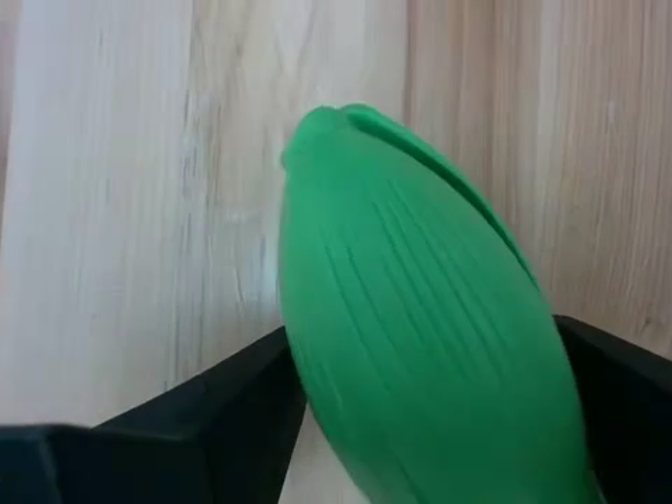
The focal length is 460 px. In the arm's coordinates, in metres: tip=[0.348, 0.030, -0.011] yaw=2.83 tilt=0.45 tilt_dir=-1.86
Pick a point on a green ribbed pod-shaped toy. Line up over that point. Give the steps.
Green ribbed pod-shaped toy: pixel (415, 308)
Where the gripper would land: (426, 336)
Error right in the picture ≈ -0.006 m
Error up in the picture ≈ 0.008 m
Picture right, in the arm's axes = (cos(yaw), sin(yaw)) = (cos(2.83), sin(2.83)) = (-0.952, 0.307)
Picture up, in the arm's axes = (-sin(yaw), cos(yaw)) = (-0.307, -0.952)
Move = error right * picture right + error up * picture up = -0.006 * (-0.952, 0.307) + 0.008 * (-0.307, -0.952) = (0.003, -0.009) m
Goal = tip + move = (0.348, 0.030) + (0.003, -0.009) = (0.351, 0.021) m
Distance to move = sqrt(0.003^2 + (-0.009)^2) = 0.009 m
Lined up before moving (within 0.02 m)? 0.009 < 0.02, so yes
